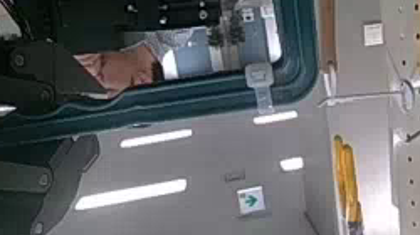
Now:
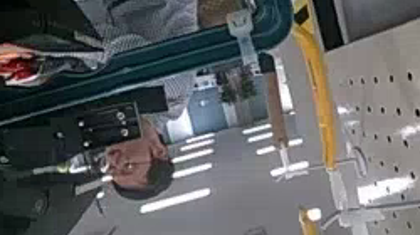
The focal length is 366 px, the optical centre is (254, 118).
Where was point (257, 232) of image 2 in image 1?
[236, 175]
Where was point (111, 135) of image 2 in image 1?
[187, 16]
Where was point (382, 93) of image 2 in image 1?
out of view
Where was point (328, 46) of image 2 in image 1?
out of view
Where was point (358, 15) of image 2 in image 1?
out of view
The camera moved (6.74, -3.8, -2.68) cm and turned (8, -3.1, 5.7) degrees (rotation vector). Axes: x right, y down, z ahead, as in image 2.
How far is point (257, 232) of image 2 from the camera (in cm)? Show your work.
Match in image 1: (236, 175)
Lens distortion: small
Corrected for the turn = (236, 175) rotated by (-8, 3.1, -5.7) degrees = (264, 229)
Parallax in x = 264 - 257 = 7 px, too small to triangulate
Estimated depth ≈ 322.0 cm
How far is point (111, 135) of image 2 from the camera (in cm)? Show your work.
Match in image 1: (187, 16)
Lens distortion: small
Corrected for the turn = (187, 16) rotated by (-8, 3.1, -5.7) degrees = (202, 76)
Parallax in x = 202 - 111 = 91 px
Pixels from centre = 202 - 254 = -52 px
Depth = (focal length × move right - pixels from centre × move ahead) / parallax = (366 × 6.74 - (-52) × (-2.68)) / 91 = (2466.84 - 139.36) / 91 = 2327.48 / 91 = 25.6 cm
